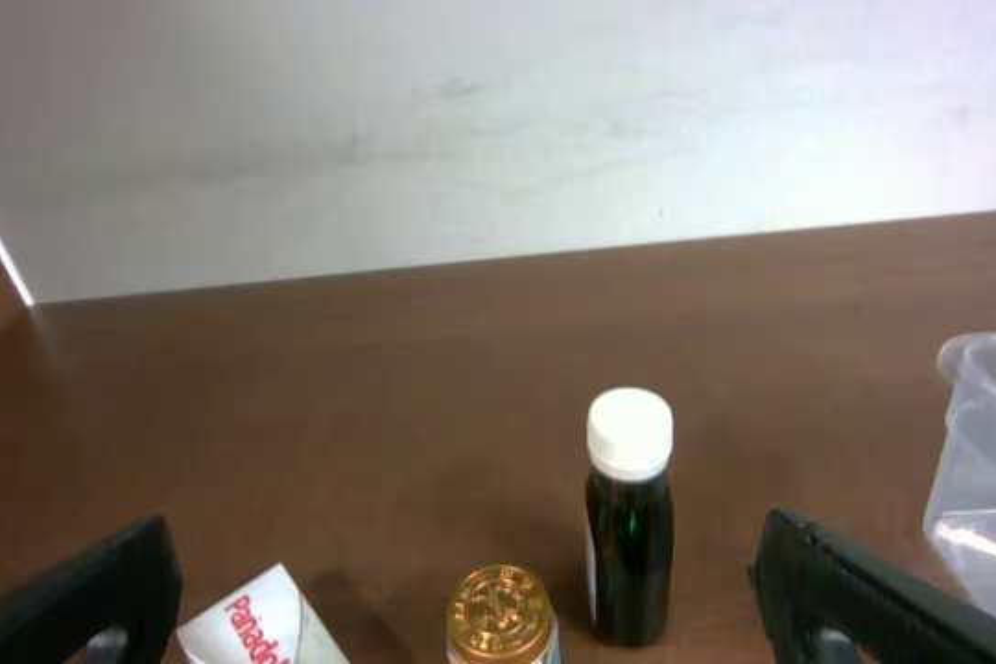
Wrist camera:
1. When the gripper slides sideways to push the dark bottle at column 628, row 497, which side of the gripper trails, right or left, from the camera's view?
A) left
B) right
A) left
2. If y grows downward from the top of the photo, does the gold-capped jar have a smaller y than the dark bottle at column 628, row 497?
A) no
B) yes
A) no
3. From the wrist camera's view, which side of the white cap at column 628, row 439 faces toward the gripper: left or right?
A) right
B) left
B) left
